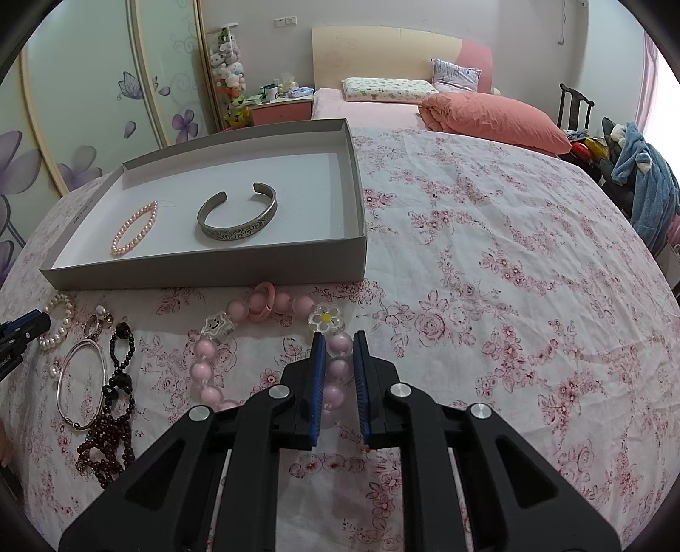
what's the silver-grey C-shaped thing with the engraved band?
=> It's an open metal cuff bracelet.
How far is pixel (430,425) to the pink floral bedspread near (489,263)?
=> Taking depth into account, pixel (430,425) and the pink floral bedspread near (489,263) are 13.6 centimeters apart.
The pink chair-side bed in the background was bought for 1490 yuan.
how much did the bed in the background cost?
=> 1490 yuan.
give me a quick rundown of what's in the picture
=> A gripper is over a floral-patterned cloth with several pieces of jewellery and a shallow box on it, with a bed, pillows and a wardrobe in the background.
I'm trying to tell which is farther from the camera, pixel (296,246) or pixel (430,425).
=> Comparing pixel (430,425) and pixel (296,246), the more distant object is pixel (296,246).
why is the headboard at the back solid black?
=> It isn't black, it's cream and pink.
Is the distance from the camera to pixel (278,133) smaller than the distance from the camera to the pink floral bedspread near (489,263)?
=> no
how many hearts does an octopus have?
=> An octopus has three hearts.
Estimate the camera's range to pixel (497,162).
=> The z-distance from the camera to pixel (497,162) is 26.6 centimeters.
